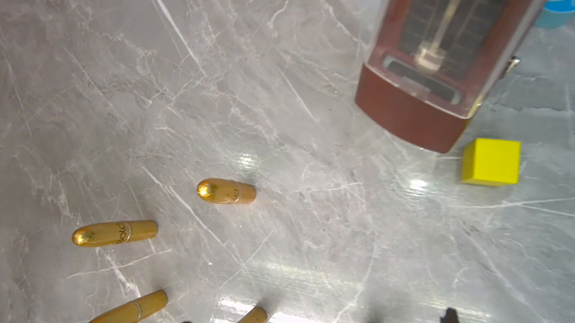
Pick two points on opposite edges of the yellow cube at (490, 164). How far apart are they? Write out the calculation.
Real span ≈ 3.2 cm
Endpoints: (489, 185), (493, 139)
Apparent span = √((493 − 489)² + (185 − 139)²) = 46 px
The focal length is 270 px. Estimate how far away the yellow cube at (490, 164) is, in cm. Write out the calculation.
Distance from the camera = focal length × real span ÷ apparent span = 270 × 3.2 ÷ 46 = 18.8 cm
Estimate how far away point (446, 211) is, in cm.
22.5
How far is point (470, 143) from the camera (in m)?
0.21
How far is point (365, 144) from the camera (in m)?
0.24
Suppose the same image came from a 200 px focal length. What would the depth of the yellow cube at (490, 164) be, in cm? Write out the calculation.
Distance from the camera = focal length × real span ÷ apparent span = 200 × 3.2 ÷ 46 = 13.9 cm
